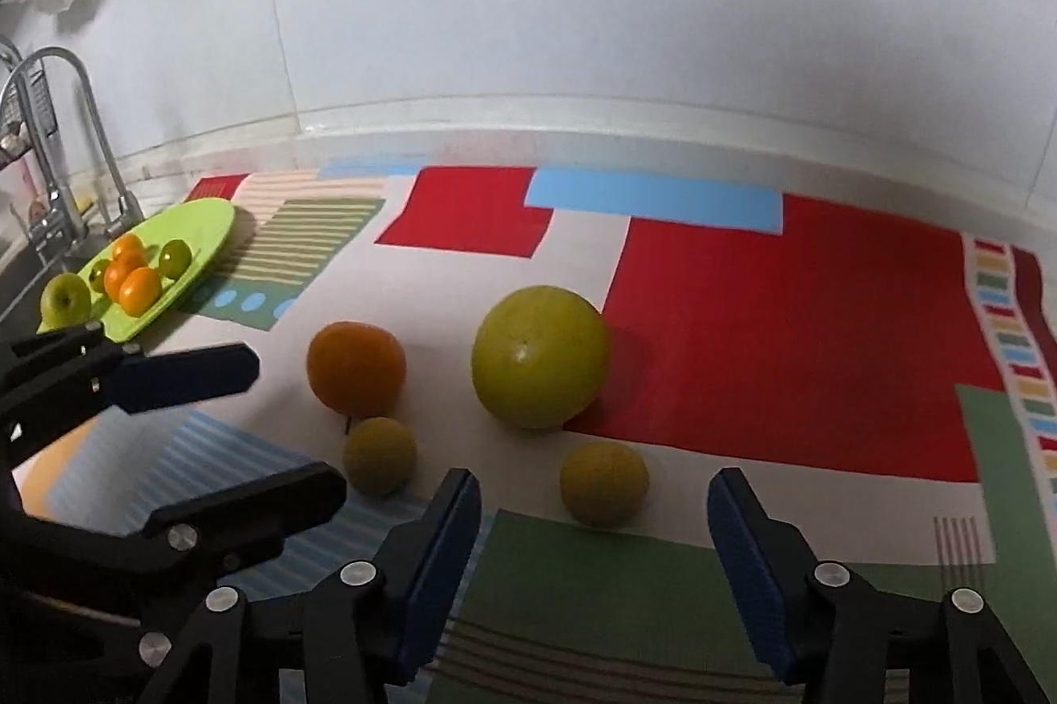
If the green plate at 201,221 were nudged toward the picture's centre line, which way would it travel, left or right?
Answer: Right.
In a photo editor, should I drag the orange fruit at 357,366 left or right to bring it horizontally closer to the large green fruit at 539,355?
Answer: Right.
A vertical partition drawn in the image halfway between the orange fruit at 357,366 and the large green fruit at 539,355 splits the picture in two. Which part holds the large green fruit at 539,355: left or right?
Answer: Right.
